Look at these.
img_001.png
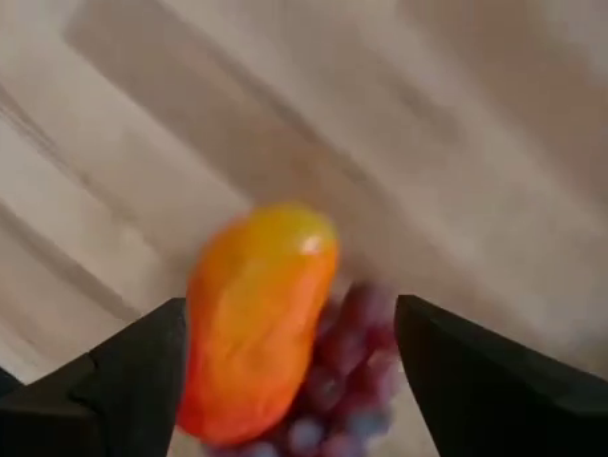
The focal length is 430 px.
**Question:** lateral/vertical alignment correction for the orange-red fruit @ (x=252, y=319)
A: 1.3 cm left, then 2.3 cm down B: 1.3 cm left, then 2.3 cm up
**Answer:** A

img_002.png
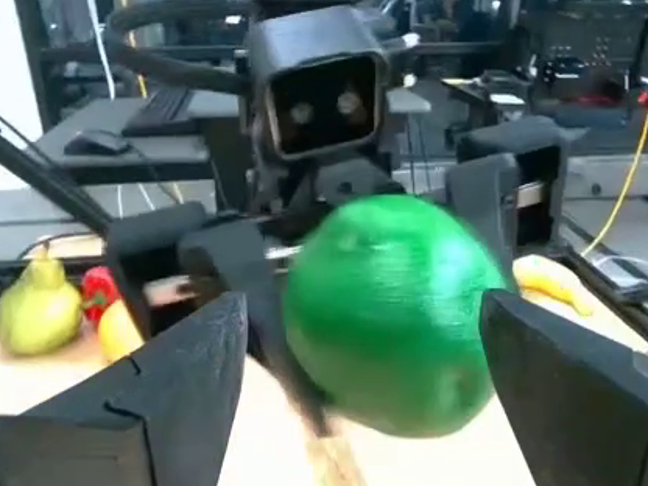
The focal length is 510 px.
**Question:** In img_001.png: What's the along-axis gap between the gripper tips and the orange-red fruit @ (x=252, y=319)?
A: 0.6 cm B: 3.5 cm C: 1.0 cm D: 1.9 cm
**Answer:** B

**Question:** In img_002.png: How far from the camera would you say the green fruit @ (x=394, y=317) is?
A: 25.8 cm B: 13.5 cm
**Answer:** B

